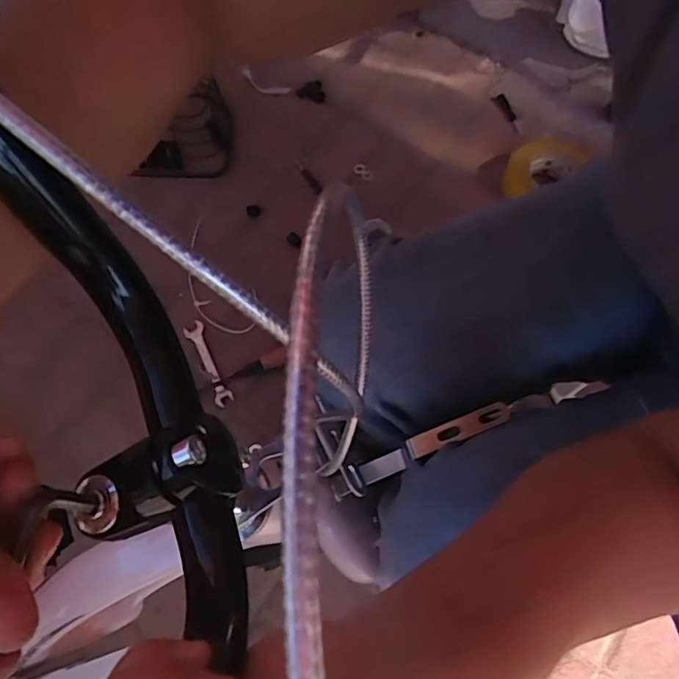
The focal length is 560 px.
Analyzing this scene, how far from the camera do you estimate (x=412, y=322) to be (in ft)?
1.17

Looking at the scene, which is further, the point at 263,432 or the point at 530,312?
the point at 263,432

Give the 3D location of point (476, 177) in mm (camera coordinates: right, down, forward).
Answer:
(249, -295, 1032)

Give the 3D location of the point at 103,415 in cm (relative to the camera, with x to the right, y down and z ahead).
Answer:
(-13.1, 4.2, 30.6)

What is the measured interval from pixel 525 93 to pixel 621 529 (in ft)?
3.35

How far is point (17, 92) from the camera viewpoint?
224 mm

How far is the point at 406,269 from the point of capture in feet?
1.20

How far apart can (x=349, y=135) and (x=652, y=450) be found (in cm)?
84.5

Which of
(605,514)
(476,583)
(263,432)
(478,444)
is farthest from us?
(263,432)

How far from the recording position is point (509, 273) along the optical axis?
14.96 inches

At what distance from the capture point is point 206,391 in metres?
0.82

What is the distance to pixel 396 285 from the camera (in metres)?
0.35

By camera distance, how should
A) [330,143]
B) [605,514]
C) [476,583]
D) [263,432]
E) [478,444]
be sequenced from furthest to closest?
1. [330,143]
2. [263,432]
3. [478,444]
4. [605,514]
5. [476,583]

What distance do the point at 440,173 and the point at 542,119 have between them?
206 mm

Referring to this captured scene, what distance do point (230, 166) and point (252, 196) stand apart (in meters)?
0.06

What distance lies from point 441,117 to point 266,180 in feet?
1.14

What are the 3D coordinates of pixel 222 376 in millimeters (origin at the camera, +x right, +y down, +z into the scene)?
(-177, 56, 841)

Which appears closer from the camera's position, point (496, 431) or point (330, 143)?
point (496, 431)

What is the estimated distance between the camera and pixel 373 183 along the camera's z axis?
1.01 meters

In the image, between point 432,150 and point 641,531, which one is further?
point 432,150

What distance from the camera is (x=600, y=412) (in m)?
0.39

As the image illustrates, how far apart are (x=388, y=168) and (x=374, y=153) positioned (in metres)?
0.04

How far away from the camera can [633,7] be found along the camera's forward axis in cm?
22.3
